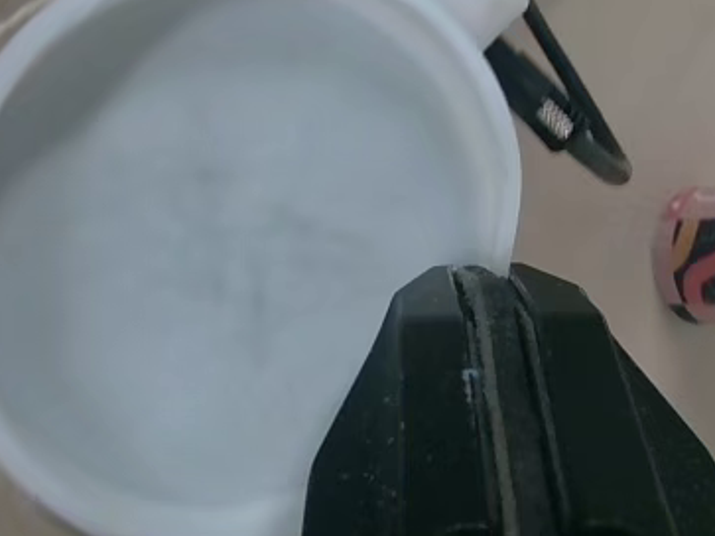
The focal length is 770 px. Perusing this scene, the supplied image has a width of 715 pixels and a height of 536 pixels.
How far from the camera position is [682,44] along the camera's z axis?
1.125 feet

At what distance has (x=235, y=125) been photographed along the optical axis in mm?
101

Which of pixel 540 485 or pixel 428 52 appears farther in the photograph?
pixel 428 52

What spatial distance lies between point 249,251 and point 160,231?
0.012 m

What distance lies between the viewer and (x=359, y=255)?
0.108 metres

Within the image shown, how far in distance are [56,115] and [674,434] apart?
0.240 ft

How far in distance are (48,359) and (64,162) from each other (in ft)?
0.074

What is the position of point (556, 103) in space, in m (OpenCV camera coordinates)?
(0.041, -0.034, 0.155)

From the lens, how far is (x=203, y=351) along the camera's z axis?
103 millimetres

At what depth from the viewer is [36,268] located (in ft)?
0.300

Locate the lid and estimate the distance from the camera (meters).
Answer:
[209,255], 0.104 meters

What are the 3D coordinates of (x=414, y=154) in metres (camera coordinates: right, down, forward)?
(0.008, -0.016, 0.105)

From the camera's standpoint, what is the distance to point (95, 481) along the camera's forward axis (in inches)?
3.54

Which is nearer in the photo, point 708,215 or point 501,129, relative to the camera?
point 501,129

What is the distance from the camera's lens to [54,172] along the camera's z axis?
9.2 cm

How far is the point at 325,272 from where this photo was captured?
0.356 feet

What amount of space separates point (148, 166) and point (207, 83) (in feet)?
0.042
